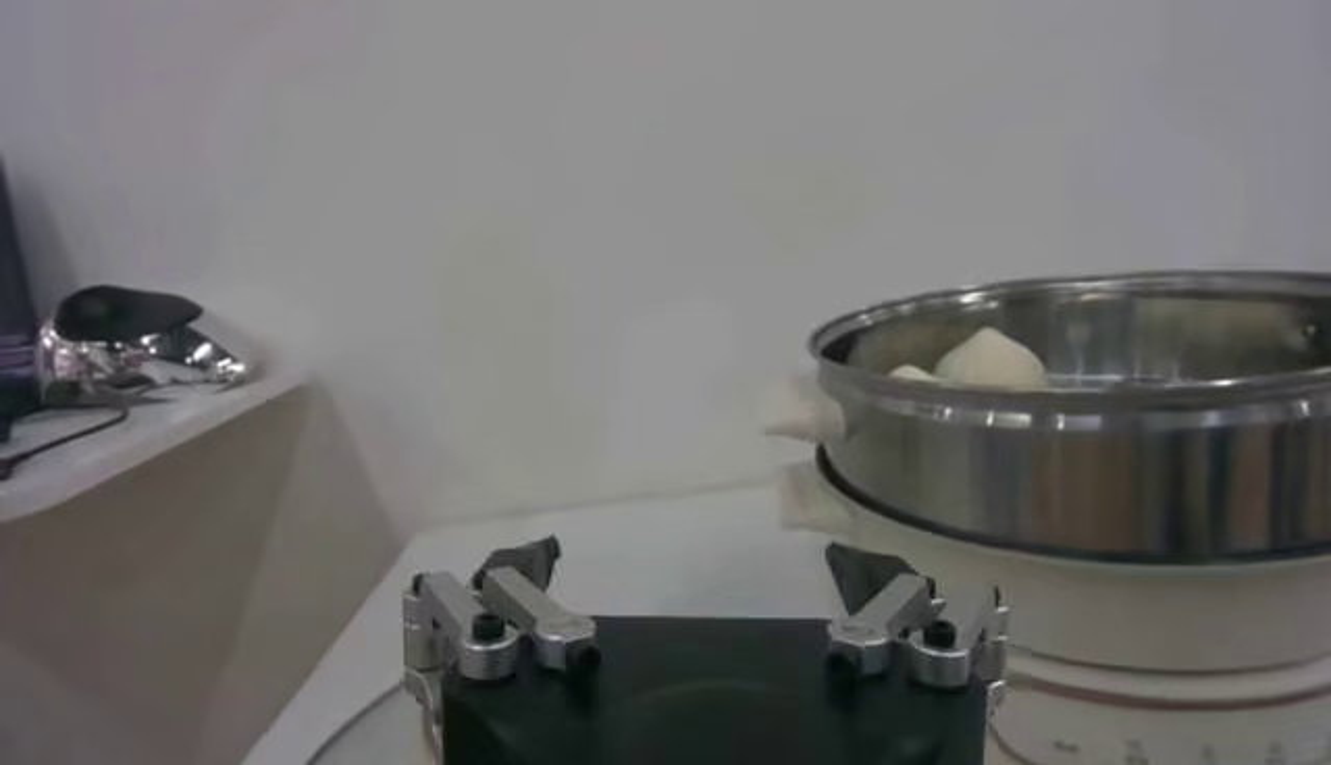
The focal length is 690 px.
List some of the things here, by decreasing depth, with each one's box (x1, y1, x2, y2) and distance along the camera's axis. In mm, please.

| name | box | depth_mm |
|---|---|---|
| white steamed bun | [934, 326, 1048, 389] | 451 |
| white electric cooker | [245, 464, 1331, 765] | 295 |
| white electric cooker | [763, 270, 1331, 765] | 265 |
| stainless steel steamer pot | [809, 272, 1331, 563] | 256 |

